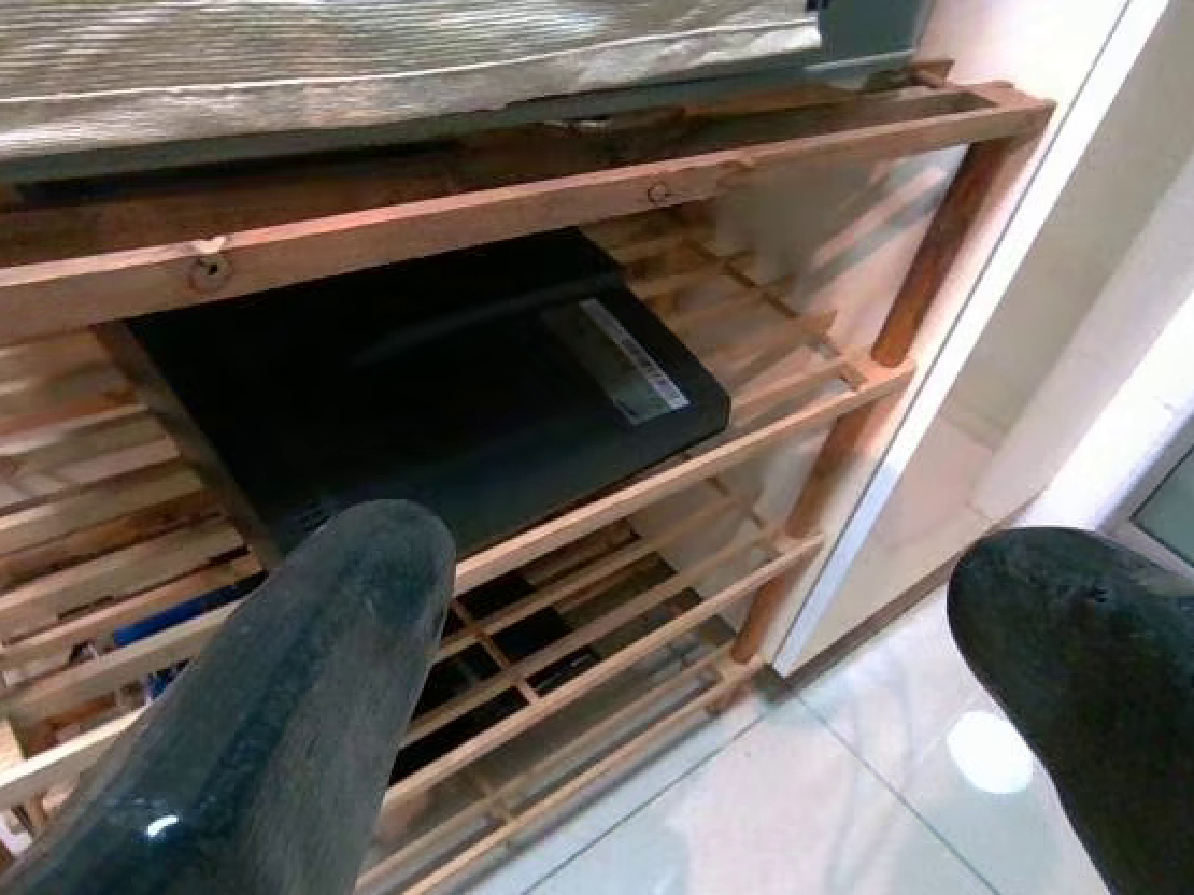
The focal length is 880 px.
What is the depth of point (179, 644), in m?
0.367
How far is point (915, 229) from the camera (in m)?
0.568
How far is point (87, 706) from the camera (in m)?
0.355
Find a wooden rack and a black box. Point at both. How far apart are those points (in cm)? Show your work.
Wooden rack: at (605, 186), depth ≈ 30.2 cm
Black box: at (435, 386), depth ≈ 43.0 cm
Gap in the image plane ≈ 10.4 cm
Depth gap = 43.0 − 30.2 = 12.8 cm
Total distance = √(gap in the image plane² + depth gap²) = √(10.4² + 12.8²) = 16.5 cm
